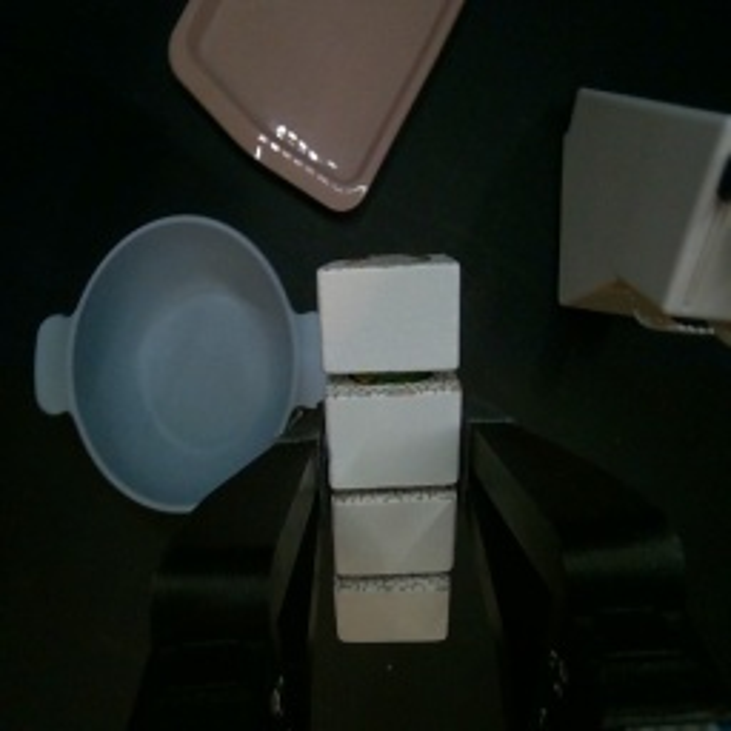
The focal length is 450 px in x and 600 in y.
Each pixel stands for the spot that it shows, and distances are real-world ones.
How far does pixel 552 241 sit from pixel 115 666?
0.349 meters

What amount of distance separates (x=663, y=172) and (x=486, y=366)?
13.1 cm

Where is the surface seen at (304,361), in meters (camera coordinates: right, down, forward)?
(-0.035, -0.001, 0.250)

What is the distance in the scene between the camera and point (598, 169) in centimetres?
26.4

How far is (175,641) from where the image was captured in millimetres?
70

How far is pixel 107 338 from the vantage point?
25.1 cm

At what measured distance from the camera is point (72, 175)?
0.296 m

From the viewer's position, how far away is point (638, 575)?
0.234 ft

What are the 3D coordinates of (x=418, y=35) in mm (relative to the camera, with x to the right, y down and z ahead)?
(36, -173, 314)

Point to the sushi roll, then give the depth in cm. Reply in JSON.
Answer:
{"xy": [392, 344], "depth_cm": 11.0}

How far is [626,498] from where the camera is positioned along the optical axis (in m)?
0.080

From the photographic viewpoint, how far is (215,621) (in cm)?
7.0

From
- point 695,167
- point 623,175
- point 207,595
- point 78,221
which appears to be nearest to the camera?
point 207,595

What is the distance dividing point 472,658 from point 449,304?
23.6 centimetres

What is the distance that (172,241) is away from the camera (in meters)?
0.251

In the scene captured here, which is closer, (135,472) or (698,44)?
(135,472)

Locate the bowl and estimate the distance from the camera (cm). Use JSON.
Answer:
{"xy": [187, 364], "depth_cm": 27.8}

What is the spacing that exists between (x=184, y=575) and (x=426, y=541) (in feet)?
0.219

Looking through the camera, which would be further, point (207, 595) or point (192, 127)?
point (192, 127)
